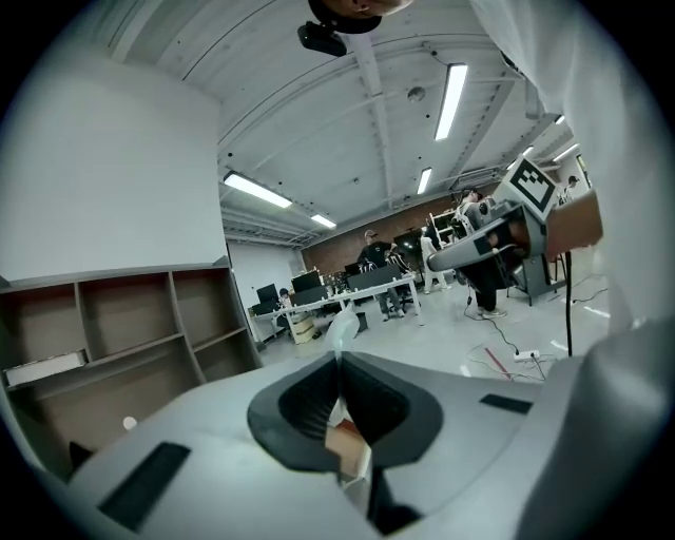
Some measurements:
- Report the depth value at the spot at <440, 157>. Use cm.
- 278.3 cm
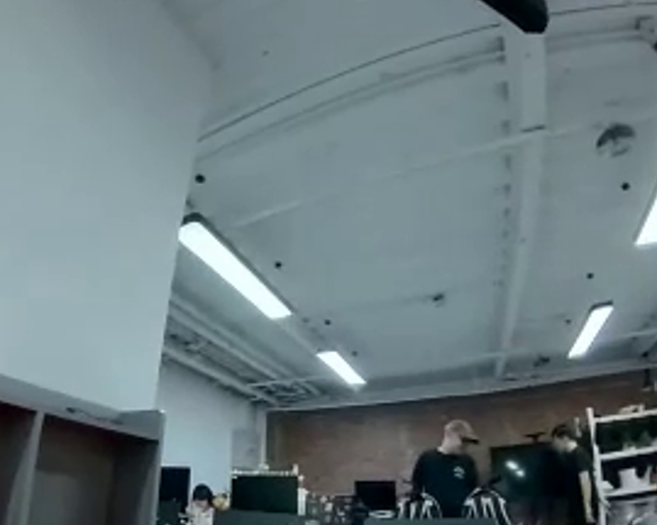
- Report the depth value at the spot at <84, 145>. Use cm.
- 76.8 cm
